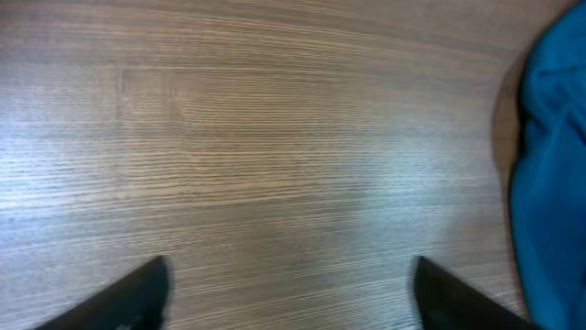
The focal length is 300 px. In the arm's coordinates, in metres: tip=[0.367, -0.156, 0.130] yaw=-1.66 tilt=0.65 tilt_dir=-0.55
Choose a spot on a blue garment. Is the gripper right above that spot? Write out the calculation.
Blue garment: pixel (548, 183)
Where the gripper would land: (232, 229)
Offset right in the image ≈ 0.342 m
Offset up in the image ≈ 0.046 m
Image right, in the arm's axes = (cos(yaw), sin(yaw)) = (cos(-1.66), sin(-1.66)) = (-0.089, -0.996)
Image up, in the arm's axes = (-sin(yaw), cos(yaw)) = (0.996, -0.089)
Move = offset right * image right + offset up * image up = 0.342 * (-0.089, -0.996) + 0.046 * (0.996, -0.089) = (0.015, -0.345) m
New position = tip + move = (0.367, -0.156) + (0.015, -0.345) = (0.382, -0.501) m
Distance to move = sqrt(0.015^2 + (-0.345)^2) = 0.345 m
Lined up (within 0.02 m)? 0.345 >= 0.02, so no
